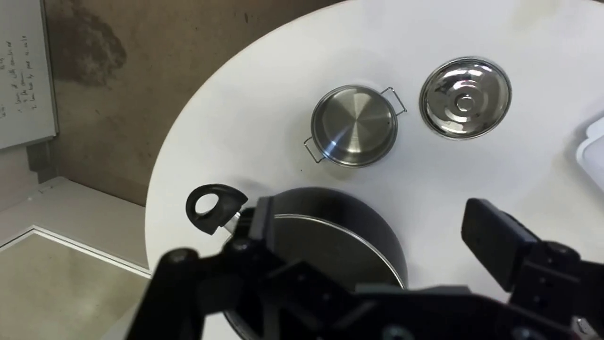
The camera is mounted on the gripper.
Where in the image do you see a large black pot, and how far from the camera (in meters)?
[361, 220], 0.413 m
Find the small shiny stainless-steel pot and give the pixel.
[355, 126]
Taking depth into account, what's the distance between the point at [48, 48] and the small round silvery metal lid at [465, 98], in meters?
1.765
